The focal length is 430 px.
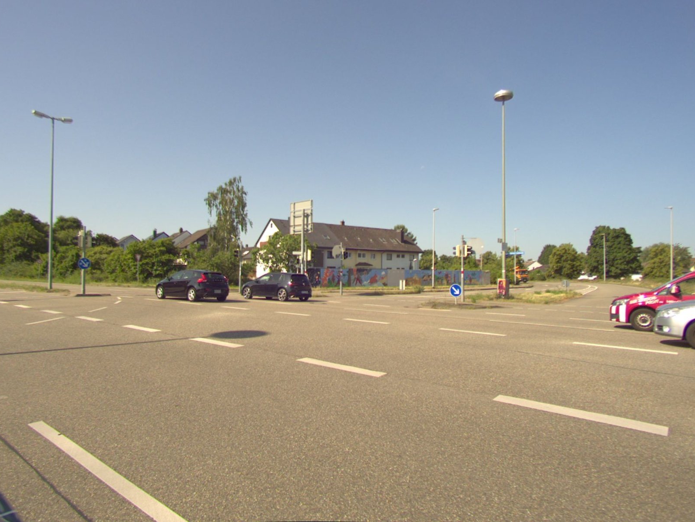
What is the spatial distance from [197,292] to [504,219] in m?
18.3

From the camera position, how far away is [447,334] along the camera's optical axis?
990cm

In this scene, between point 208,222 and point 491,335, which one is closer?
point 491,335

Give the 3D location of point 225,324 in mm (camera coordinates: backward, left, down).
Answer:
(-10745, 3091, 1546)

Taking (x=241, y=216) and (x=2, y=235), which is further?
(x=2, y=235)

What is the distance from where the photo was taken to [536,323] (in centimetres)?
1330

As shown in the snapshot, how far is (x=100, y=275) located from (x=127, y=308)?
4875 cm

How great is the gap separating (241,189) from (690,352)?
50035 millimetres

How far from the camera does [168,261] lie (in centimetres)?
4651

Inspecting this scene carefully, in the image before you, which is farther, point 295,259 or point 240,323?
point 295,259

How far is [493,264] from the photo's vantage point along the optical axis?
7127cm

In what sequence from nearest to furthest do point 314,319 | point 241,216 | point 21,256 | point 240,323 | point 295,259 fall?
point 240,323, point 314,319, point 295,259, point 241,216, point 21,256

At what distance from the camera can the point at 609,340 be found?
969 centimetres

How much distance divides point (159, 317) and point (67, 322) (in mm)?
2337

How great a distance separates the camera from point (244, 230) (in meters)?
56.3

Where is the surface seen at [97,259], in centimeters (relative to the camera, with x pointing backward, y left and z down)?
(-5662, 3402, -12)

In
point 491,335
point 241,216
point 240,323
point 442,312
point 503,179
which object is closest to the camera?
point 491,335

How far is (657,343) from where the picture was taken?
9.31 m

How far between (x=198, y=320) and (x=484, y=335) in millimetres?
7201

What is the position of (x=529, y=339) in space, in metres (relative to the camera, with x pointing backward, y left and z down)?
(-9.26, -3.74, 1.58)

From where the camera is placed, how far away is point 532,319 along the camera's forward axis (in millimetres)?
14875

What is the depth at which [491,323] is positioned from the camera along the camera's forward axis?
13090 millimetres

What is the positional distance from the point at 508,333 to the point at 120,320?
994 cm
